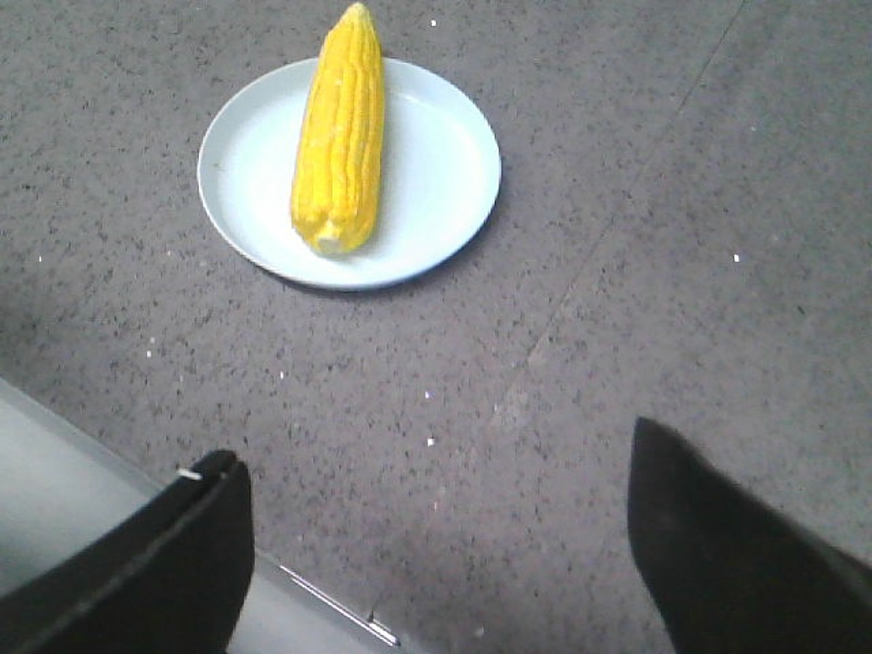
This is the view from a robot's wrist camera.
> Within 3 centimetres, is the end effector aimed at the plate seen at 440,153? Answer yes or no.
Yes.
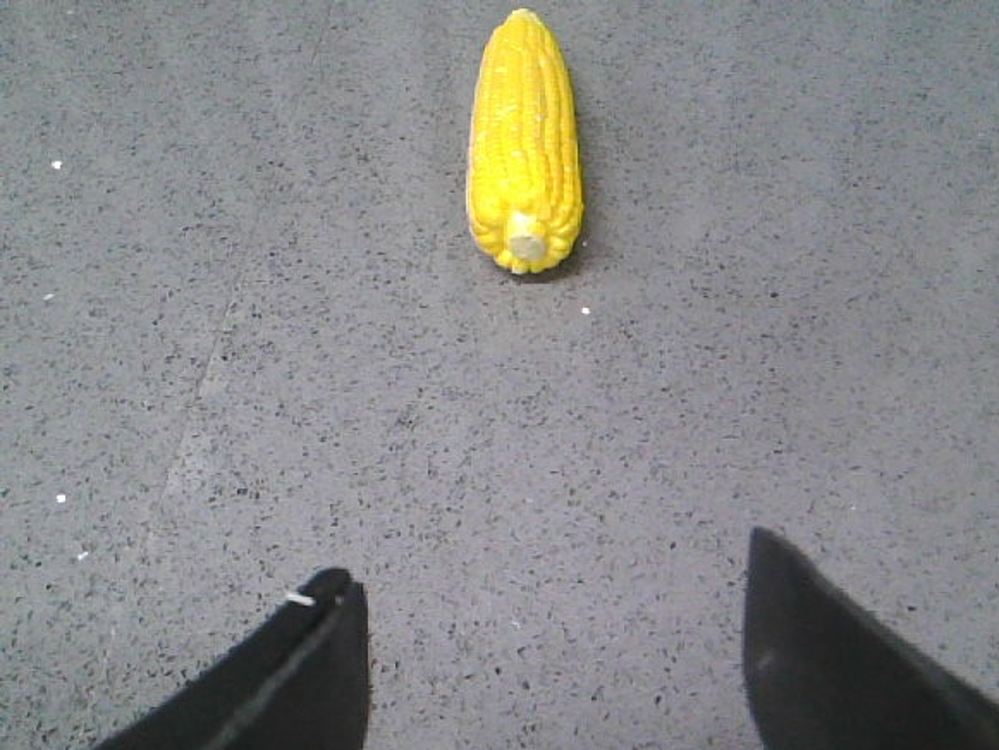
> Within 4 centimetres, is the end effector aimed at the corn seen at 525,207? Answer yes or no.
Yes.
